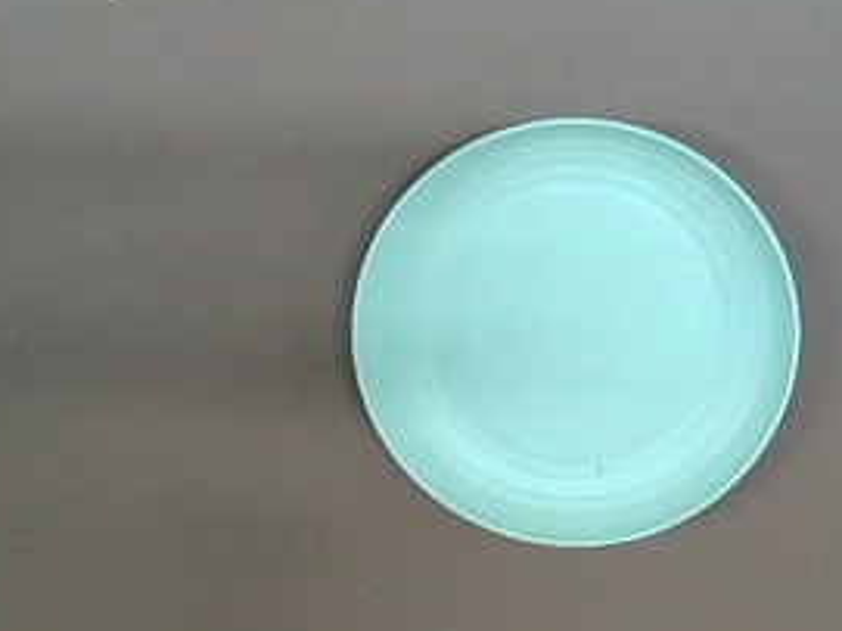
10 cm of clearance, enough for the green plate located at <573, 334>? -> No.
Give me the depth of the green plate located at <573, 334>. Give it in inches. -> 24.5 in.
